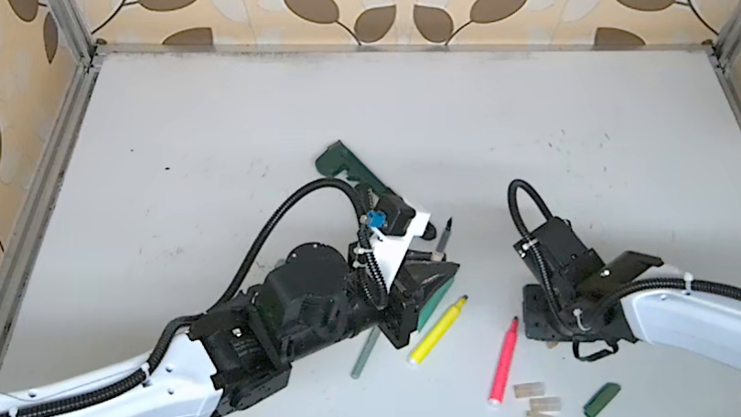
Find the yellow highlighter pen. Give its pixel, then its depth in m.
(442, 329), 0.892 m
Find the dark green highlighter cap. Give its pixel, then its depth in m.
(600, 400), 0.834 m
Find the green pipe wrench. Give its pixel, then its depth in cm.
(336, 160), 105.3 cm
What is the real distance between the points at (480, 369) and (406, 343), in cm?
25.0
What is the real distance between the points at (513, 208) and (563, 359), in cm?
26.6
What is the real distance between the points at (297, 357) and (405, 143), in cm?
52.1
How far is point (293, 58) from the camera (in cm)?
122.4
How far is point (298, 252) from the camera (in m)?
0.590
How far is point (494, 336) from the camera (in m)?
0.889
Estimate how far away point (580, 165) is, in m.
1.067
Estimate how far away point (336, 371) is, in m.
0.872
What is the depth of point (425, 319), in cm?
90.5
